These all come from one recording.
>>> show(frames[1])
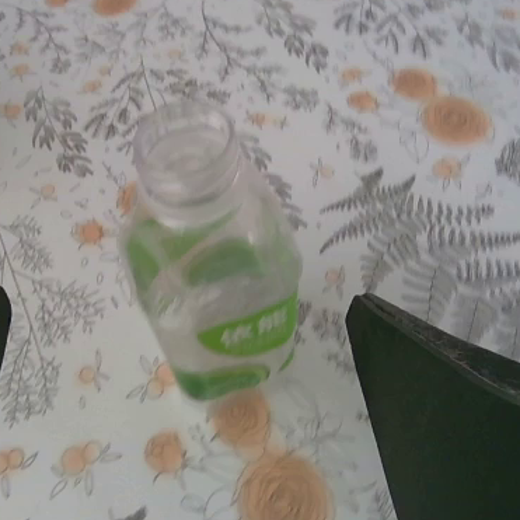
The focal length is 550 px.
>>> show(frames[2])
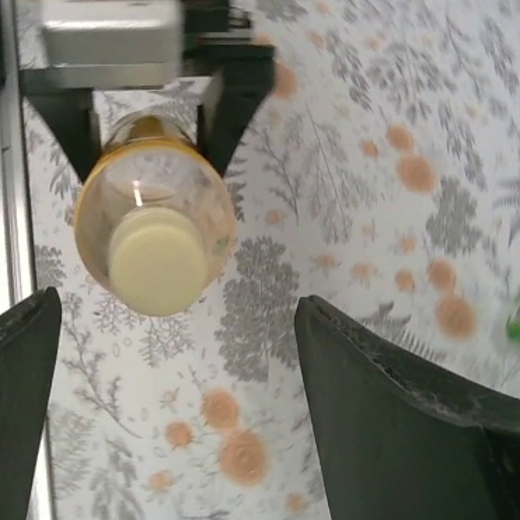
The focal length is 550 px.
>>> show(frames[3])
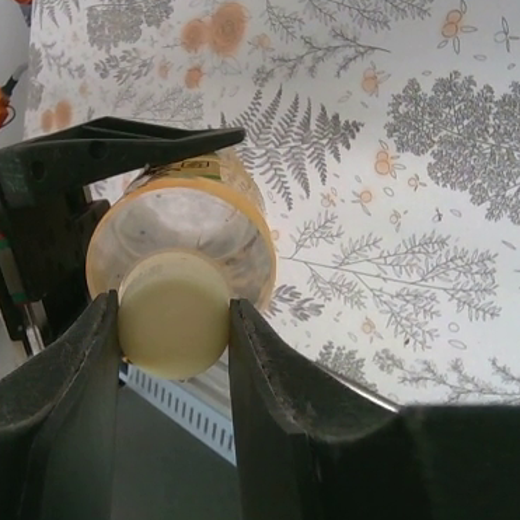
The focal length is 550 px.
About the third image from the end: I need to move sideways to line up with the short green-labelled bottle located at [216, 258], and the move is 1.2 centimeters to the right.
